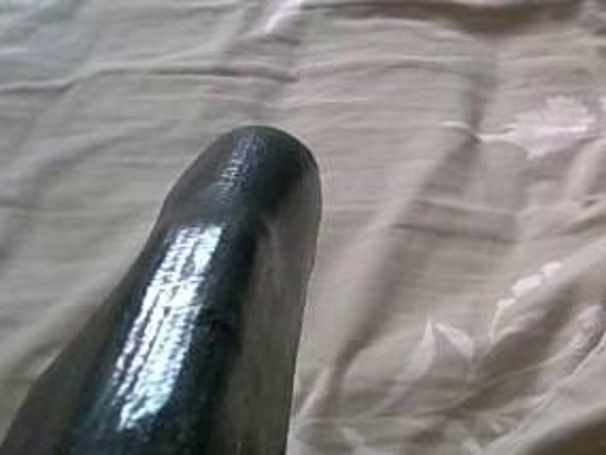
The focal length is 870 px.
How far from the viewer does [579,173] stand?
1.685ft

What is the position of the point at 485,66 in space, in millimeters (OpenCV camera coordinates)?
(130, -113, 588)

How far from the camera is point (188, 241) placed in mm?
75

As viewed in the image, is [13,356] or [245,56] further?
[245,56]

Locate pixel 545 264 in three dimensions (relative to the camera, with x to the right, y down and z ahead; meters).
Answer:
(0.135, 0.022, 0.465)

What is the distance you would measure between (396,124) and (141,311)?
1.631 feet

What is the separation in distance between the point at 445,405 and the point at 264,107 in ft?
0.812

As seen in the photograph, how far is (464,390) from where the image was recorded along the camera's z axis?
417mm

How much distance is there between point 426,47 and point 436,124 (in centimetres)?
8.1

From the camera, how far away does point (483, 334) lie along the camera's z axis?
1.427 ft

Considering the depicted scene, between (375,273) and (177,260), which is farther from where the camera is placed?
(375,273)

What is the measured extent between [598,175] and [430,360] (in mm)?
173

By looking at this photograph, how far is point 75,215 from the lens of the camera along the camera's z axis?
516 mm

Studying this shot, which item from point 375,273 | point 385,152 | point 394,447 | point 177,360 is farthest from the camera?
point 385,152

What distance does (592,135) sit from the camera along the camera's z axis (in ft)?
1.756

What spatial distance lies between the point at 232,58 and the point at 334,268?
7.97 inches

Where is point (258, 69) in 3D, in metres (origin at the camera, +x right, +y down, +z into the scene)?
(-0.030, -0.110, 0.597)

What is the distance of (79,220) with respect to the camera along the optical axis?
51.4 cm

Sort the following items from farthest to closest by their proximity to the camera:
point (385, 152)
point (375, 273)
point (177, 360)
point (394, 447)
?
point (385, 152) > point (375, 273) > point (394, 447) > point (177, 360)

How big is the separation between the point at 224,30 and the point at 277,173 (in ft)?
1.815

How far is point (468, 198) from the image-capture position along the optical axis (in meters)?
0.507

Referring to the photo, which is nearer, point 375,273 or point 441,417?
point 441,417

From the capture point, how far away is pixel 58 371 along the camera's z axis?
0.225 ft
